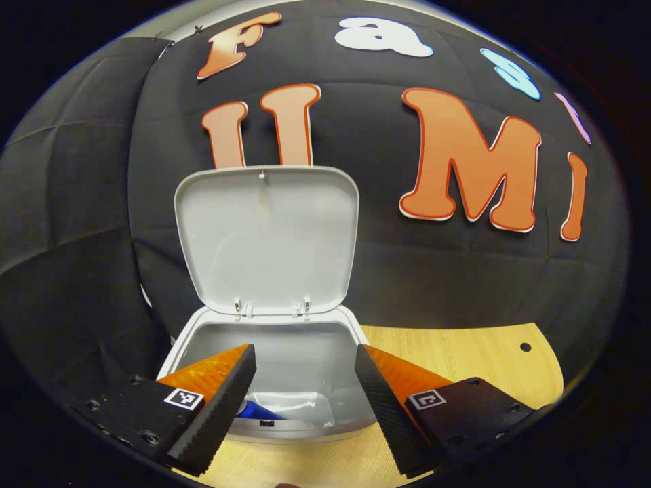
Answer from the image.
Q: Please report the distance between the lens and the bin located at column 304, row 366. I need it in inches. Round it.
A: 13in
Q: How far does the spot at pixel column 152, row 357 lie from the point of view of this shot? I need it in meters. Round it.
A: 0.48m
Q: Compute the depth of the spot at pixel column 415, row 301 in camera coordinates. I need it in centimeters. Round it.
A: 55cm
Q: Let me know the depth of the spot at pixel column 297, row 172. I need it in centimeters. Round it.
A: 21cm
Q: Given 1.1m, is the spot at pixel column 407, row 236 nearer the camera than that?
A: yes
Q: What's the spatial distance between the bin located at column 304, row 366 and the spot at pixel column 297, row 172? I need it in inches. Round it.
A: 13in
